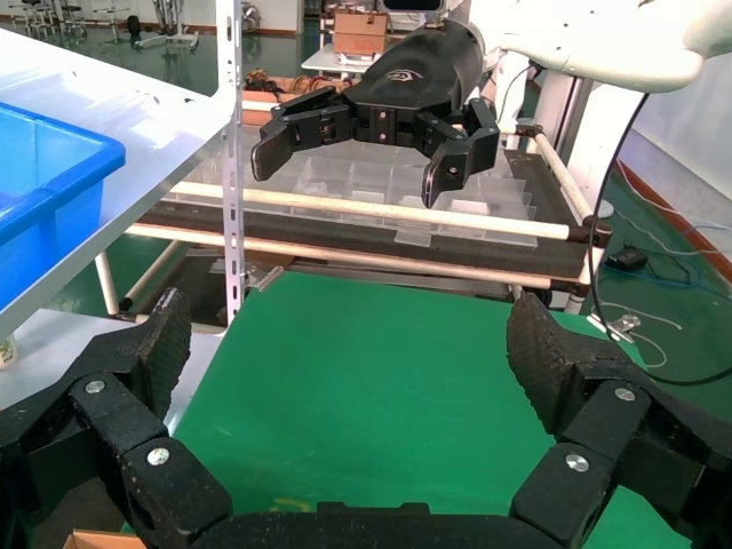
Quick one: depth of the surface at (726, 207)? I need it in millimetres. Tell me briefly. Close to 2465mm.
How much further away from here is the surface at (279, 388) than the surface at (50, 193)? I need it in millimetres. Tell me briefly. 328mm farther.
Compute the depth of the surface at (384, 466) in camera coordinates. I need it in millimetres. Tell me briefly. It's about 537mm away.
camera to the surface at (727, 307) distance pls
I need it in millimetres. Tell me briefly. Approximately 2236mm.
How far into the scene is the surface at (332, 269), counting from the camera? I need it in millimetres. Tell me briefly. 1061mm from the camera.
